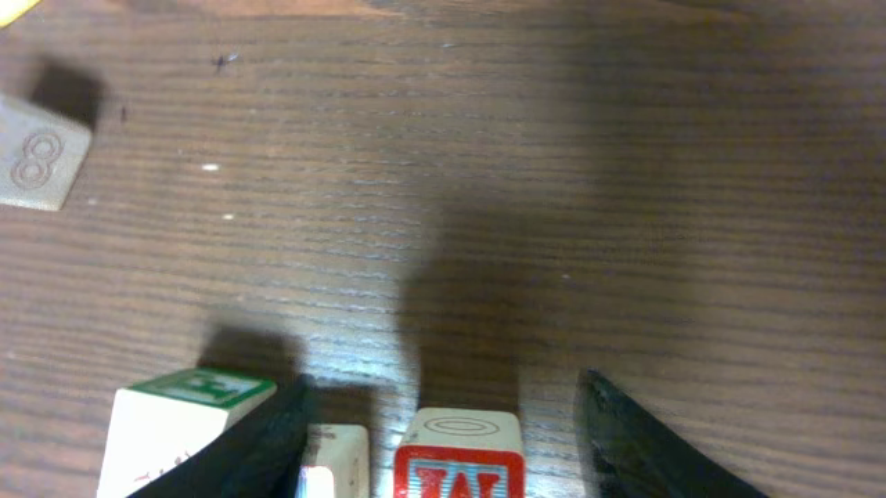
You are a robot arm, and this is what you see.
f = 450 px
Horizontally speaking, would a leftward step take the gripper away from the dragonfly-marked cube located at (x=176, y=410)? No
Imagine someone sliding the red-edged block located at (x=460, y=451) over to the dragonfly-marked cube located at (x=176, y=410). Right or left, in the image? Left
